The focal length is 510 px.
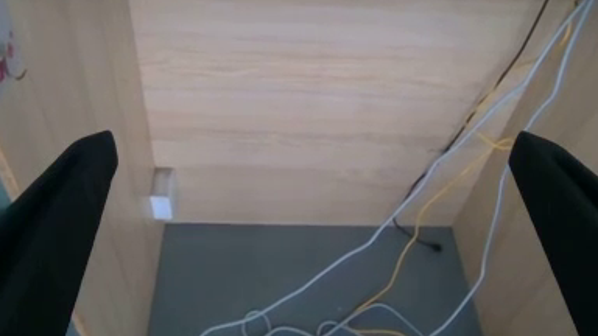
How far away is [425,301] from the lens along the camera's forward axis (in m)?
1.237

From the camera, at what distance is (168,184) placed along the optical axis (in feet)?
3.630

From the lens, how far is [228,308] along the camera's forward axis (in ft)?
3.862

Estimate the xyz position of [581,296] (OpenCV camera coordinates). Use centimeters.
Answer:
(5.4, 2.4, 10.1)

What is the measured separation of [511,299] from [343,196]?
16.71 inches

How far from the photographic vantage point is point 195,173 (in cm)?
116.9

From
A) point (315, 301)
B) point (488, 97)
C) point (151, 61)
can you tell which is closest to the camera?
point (151, 61)

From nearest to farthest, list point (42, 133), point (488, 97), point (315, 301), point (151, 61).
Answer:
point (42, 133)
point (151, 61)
point (488, 97)
point (315, 301)

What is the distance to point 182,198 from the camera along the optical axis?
122.8 cm

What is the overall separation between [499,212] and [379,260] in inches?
12.01

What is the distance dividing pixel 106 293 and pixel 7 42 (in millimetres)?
507

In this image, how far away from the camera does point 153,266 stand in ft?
3.776

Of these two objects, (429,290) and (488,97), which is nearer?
(488,97)

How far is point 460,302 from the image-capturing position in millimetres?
1247

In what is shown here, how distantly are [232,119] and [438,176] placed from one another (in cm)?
50.4

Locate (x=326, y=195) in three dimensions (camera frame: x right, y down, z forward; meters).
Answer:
(0.069, 0.068, 1.260)

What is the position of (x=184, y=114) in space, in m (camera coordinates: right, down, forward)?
(-0.224, -0.105, 1.036)

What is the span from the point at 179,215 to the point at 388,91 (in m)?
0.594

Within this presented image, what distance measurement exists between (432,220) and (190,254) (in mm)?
613

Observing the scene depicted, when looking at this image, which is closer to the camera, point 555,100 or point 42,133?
point 42,133

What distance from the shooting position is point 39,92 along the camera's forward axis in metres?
0.415

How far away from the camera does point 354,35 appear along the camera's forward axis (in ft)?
3.046

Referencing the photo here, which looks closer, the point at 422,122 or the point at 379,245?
the point at 422,122
